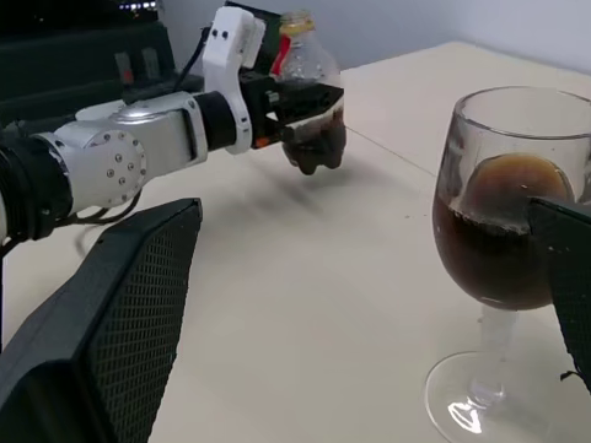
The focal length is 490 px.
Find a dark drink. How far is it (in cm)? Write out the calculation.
Location: (318, 141)
Edge pixels: (289, 159), (345, 135)
Size in the image = sqrt((345 - 289)^2 + (159 - 135)^2) = 61 px
Physical size: about 5.9 cm
Distance = focal length * physical size / size in the image = 490 * 5.9 / 61 = 47.4 cm
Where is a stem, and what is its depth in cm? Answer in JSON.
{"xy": [485, 388], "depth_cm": 26.9}
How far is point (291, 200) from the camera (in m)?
0.474
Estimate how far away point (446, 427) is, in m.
0.256
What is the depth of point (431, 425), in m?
0.258
